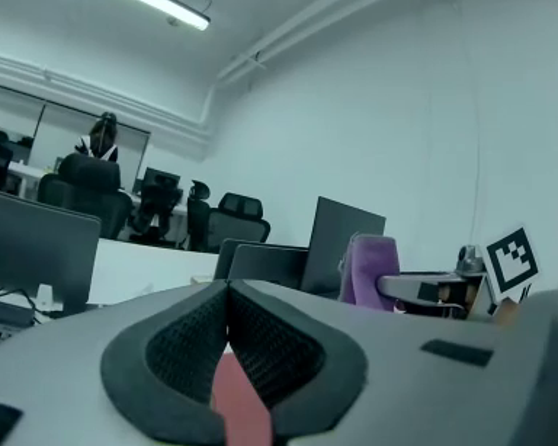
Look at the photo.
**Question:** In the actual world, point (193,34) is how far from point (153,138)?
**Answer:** Looks like 5.8 feet.

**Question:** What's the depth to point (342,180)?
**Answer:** Depth: 5.4 feet.

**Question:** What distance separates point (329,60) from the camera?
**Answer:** About 5.9 feet from the camera.

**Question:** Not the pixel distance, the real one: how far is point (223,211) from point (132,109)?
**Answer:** I get 7.8 feet.

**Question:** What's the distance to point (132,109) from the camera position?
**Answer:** Estimated at 8.0 feet.

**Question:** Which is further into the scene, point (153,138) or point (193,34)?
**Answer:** Point (153,138) is more distant.

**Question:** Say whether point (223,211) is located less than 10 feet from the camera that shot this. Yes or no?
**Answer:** Yes.

